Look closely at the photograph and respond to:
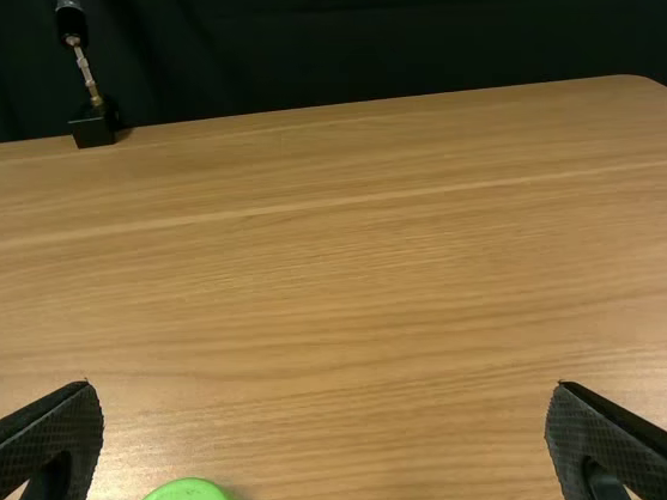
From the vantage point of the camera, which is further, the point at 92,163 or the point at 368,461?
the point at 92,163

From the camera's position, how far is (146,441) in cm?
24.6

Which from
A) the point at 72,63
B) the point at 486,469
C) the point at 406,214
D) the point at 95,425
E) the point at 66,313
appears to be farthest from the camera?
the point at 72,63

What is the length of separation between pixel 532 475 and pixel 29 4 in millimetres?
724

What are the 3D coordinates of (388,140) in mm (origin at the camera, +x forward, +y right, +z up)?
(506, 60, 120)

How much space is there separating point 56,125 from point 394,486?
0.685m

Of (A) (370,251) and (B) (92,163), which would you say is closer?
(A) (370,251)

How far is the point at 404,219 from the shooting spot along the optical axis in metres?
0.387

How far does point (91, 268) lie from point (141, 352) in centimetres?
11.3

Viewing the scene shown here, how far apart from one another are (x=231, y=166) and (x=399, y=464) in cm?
34.8

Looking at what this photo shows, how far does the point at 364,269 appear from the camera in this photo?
342 mm

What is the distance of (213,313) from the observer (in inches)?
12.48

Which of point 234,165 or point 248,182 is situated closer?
point 248,182

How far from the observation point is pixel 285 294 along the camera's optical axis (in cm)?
32.7

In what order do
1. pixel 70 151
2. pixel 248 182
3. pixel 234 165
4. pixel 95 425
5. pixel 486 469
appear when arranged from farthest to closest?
pixel 70 151 → pixel 234 165 → pixel 248 182 → pixel 486 469 → pixel 95 425

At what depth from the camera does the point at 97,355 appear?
11.61 inches

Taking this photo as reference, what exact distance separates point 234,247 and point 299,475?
0.196 m

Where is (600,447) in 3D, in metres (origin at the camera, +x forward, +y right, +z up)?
(0.078, 0.044, -0.033)

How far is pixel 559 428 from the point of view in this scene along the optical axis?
9.2 centimetres

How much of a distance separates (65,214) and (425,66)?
0.513 metres

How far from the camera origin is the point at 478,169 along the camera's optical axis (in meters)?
0.443

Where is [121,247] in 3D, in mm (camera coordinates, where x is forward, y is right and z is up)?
(386, -178, 3)

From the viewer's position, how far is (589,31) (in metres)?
0.655
